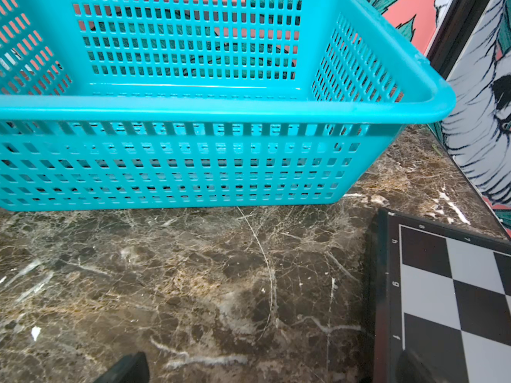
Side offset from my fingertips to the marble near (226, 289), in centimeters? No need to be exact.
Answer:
3 centimeters to the left, more or less.
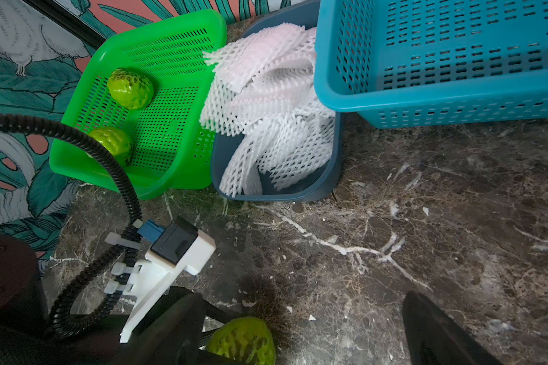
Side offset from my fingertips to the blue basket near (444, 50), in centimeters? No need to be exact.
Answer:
17 centimeters to the right, more or less.
